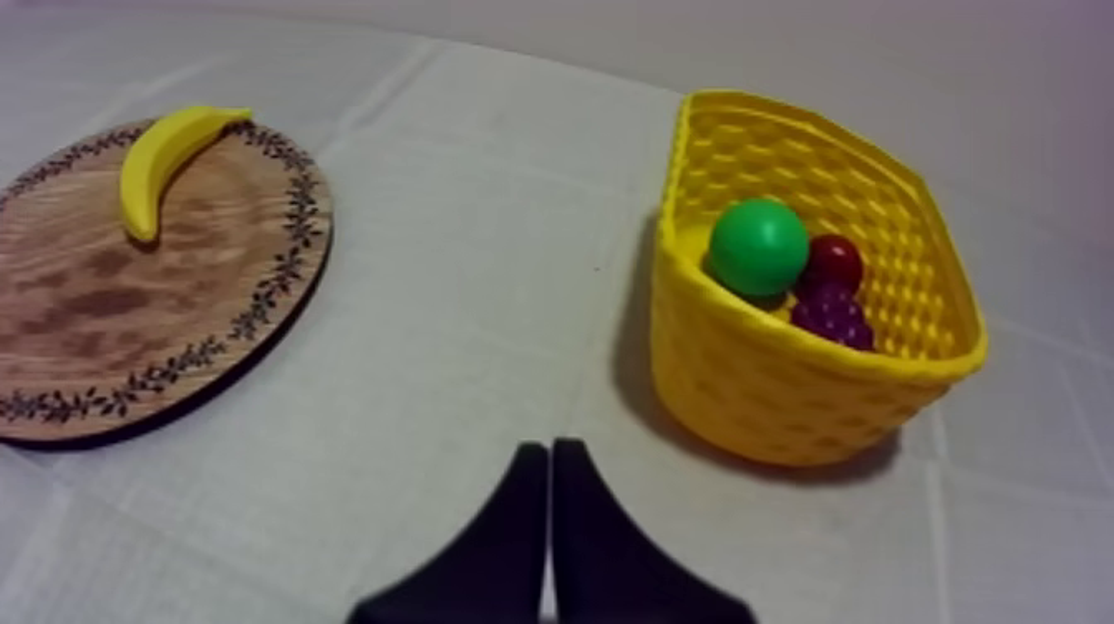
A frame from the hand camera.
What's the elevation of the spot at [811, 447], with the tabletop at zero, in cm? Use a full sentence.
Measured up from the tabletop, the spot at [811, 447] is at 3.2 cm.
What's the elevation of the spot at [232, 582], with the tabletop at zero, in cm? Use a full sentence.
Relative to the tabletop, the height of the spot at [232, 582] is 0.0 cm.
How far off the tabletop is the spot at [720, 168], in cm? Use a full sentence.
Relative to the tabletop, the height of the spot at [720, 168] is 5.5 cm.
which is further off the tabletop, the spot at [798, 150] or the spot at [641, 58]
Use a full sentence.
Of the spot at [798, 150] and the spot at [641, 58], the spot at [798, 150] is higher.
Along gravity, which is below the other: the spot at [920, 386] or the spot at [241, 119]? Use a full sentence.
The one that's lower is the spot at [241, 119].
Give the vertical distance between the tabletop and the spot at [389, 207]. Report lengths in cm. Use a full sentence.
Relative to the tabletop, the height of the spot at [389, 207] is 0.0 cm.
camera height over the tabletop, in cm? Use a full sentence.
The lens's height over the tabletop is 26.8 cm.
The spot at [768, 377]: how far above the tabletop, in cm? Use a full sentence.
Measured up from the tabletop, the spot at [768, 377] is at 7.6 cm.
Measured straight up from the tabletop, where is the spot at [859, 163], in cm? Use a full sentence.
The spot at [859, 163] is 8.7 cm above the tabletop.
